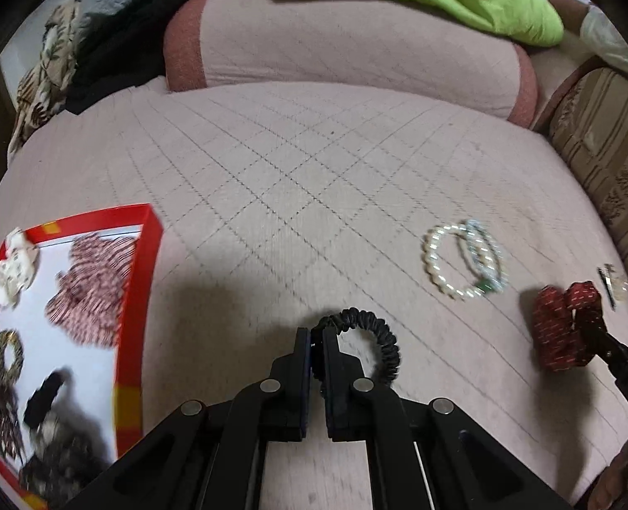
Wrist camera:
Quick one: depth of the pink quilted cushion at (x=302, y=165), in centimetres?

approx. 22 centimetres

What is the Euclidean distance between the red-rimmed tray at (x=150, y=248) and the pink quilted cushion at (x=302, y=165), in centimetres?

approx. 15 centimetres

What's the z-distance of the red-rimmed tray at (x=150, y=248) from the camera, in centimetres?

approx. 15 centimetres

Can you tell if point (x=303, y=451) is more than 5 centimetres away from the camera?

yes

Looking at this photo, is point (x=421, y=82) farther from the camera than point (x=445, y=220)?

yes

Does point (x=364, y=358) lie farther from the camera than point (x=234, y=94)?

no

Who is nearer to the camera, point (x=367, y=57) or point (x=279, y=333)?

point (x=279, y=333)

